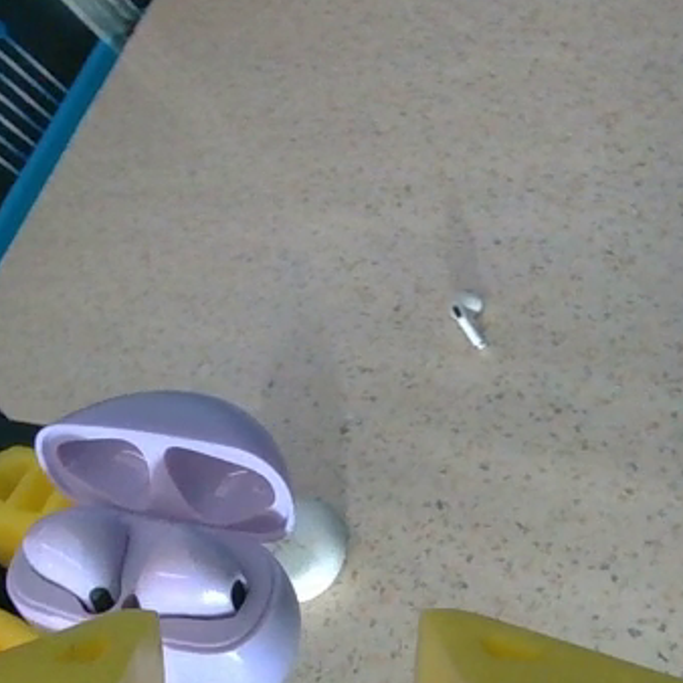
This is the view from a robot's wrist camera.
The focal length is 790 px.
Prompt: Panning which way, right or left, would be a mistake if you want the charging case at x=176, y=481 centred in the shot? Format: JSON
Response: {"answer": "right"}

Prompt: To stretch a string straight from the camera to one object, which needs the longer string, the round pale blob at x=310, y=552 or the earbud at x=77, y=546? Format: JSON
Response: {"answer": "the round pale blob"}

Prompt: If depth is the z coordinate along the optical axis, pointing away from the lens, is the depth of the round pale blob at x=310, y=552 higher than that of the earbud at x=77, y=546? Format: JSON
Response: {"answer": "yes"}

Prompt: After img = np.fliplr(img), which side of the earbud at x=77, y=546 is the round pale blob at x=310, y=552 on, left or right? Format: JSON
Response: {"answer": "left"}

